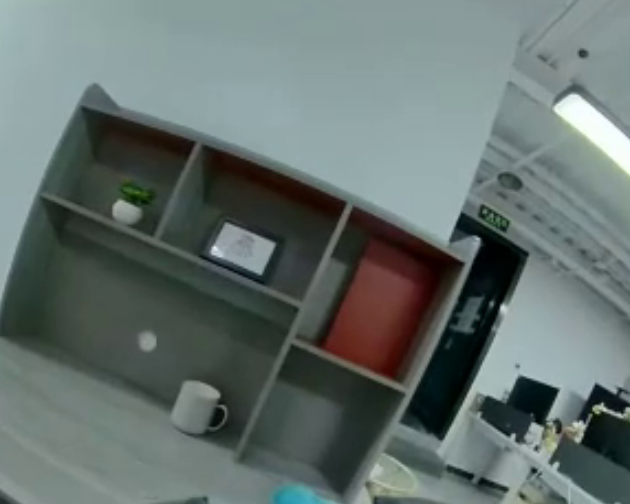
Depth of the point at <34, 500> from the viewer? Report lengths in millimeters. Leave out the unit. -> 239
what depth is the red panel at
Report lengths in millimeters. Leave out the unit. -> 699
